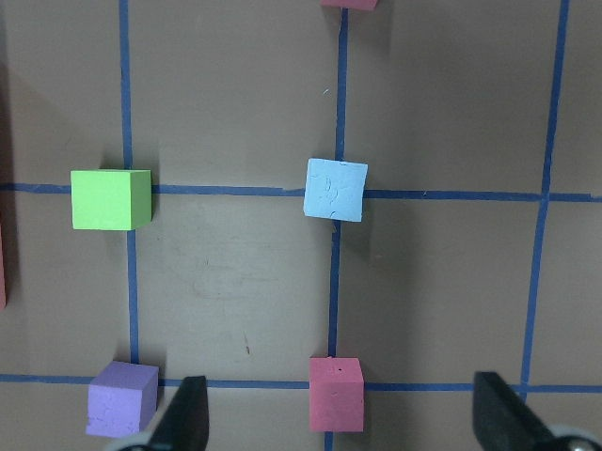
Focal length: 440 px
**Find the depth of the spot at pixel x=580, y=119. (in millimeters) Leave out the unit.**
489

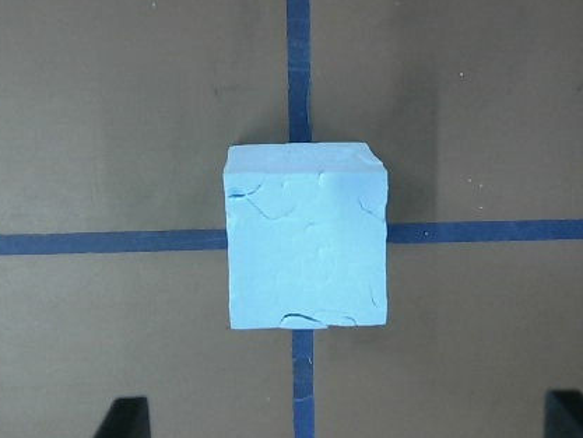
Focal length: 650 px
**Find the depth of the spot at pixel x=202, y=76. (in millimeters) Leave out the unit.**
275

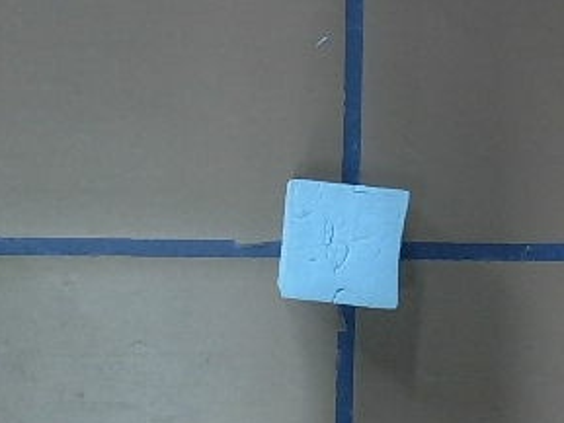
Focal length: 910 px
**Find the depth of the spot at pixel x=104, y=156. (in millimeters) Leave out the unit.**
507

